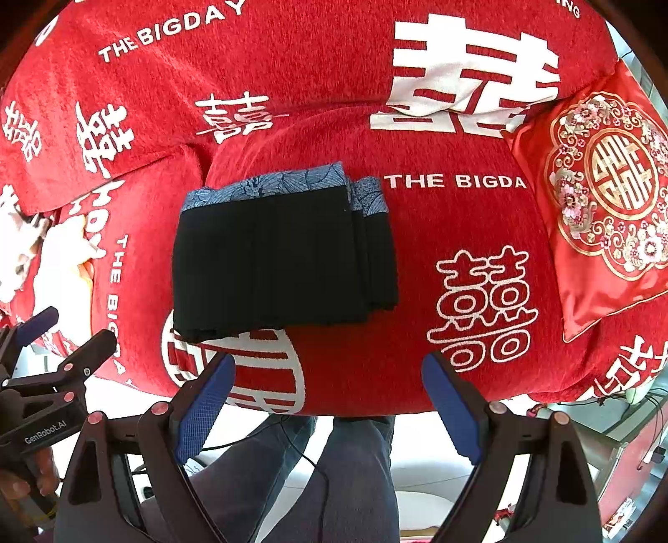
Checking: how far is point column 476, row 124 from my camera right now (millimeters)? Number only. 384
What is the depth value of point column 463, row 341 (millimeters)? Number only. 315
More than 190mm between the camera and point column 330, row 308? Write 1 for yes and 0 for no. 1
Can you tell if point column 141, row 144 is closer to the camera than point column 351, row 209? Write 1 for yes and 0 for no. 0
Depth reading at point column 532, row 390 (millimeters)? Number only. 328
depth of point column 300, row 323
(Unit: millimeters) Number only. 270
